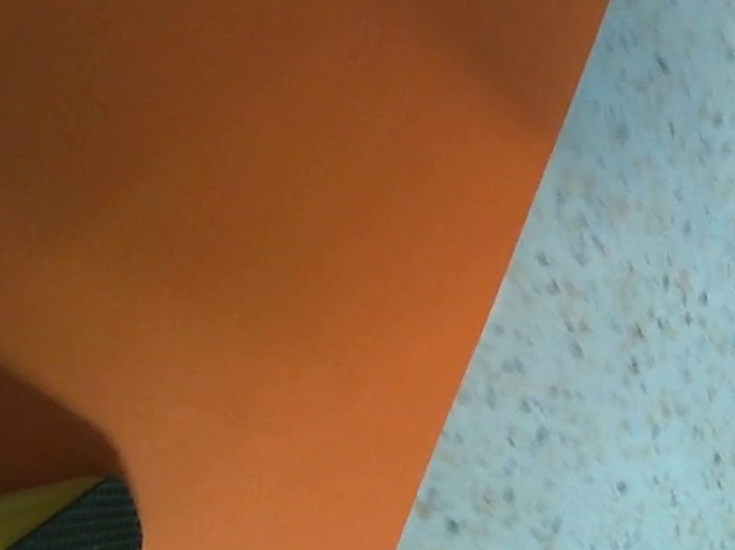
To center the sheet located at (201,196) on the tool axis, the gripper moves 3.3 cm left and 4.0 cm up.
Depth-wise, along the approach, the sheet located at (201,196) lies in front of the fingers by 1.5 cm.
